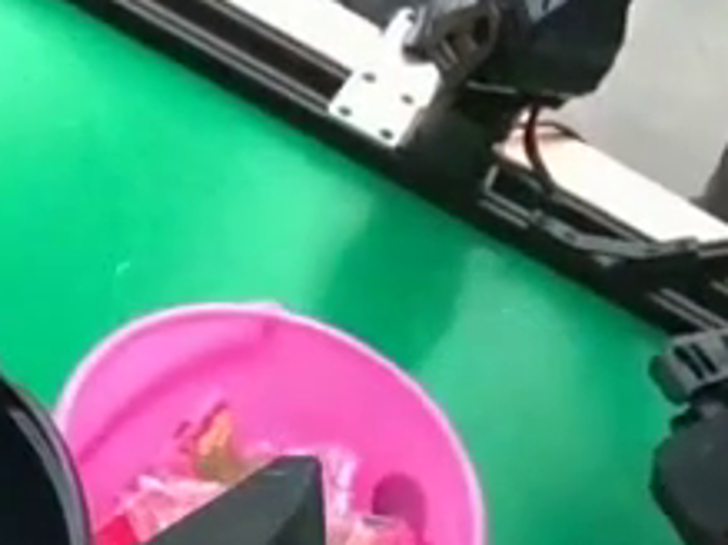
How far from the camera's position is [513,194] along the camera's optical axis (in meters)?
0.725

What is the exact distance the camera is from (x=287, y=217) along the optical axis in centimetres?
64.0

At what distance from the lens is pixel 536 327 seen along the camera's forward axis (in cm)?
65.3

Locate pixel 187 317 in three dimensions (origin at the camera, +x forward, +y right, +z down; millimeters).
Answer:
(388, -61, 16)

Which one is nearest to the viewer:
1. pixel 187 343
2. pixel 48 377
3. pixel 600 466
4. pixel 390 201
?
pixel 187 343

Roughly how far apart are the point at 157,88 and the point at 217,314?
0.324 meters

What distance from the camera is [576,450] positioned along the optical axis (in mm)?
588

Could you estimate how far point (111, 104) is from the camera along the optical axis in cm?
65.6

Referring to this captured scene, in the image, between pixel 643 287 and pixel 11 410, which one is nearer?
pixel 11 410

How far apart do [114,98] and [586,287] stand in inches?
12.53

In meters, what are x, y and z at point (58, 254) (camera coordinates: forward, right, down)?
(0.553, -0.151, -0.008)

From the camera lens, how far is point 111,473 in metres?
0.380

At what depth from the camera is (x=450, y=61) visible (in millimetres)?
674

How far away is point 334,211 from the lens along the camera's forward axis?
662mm

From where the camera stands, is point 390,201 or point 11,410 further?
point 390,201

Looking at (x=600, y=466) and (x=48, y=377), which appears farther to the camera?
(x=600, y=466)

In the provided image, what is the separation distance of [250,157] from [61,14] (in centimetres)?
15.5

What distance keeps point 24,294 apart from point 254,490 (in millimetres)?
455

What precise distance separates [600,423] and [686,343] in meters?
0.105

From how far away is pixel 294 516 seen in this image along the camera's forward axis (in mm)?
90

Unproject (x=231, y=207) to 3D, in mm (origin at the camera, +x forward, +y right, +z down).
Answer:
(628, -74, -36)

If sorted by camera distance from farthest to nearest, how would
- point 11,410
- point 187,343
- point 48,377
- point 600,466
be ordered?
point 600,466 → point 48,377 → point 187,343 → point 11,410

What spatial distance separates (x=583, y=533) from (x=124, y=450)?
0.861 ft
